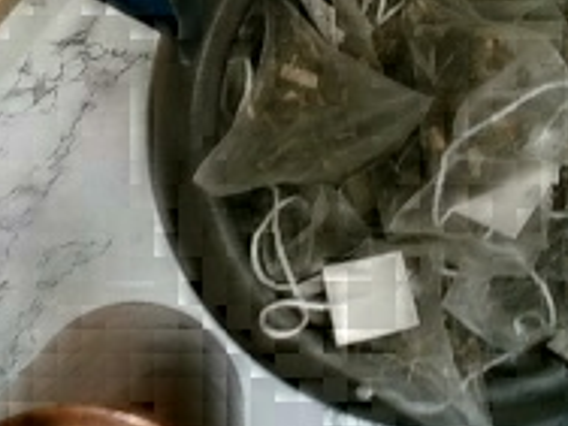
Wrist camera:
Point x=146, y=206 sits 37.0cm from the camera.
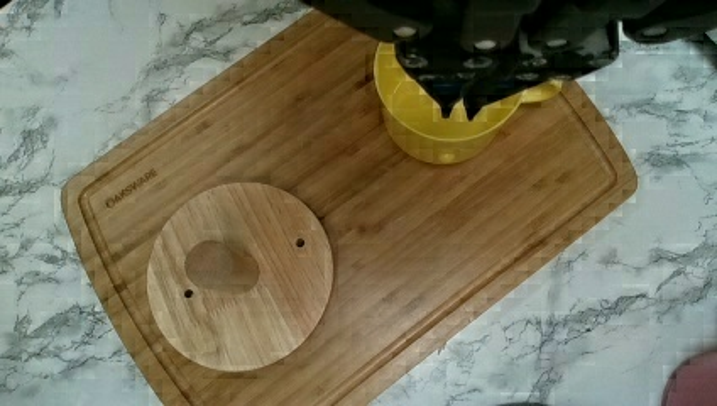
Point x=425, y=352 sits 40.3cm from the camera.
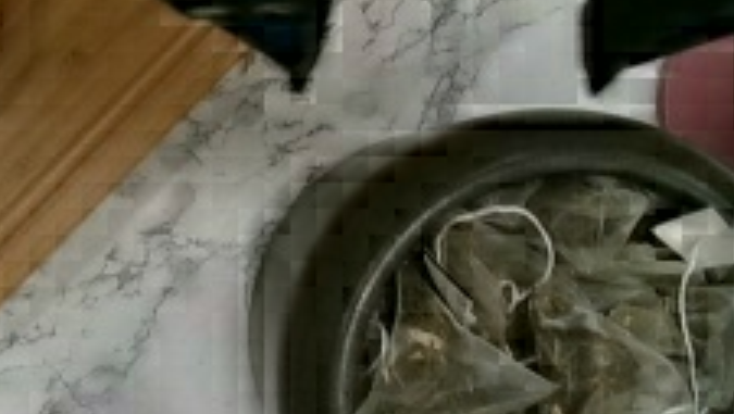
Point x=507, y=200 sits 27.8cm from the camera.
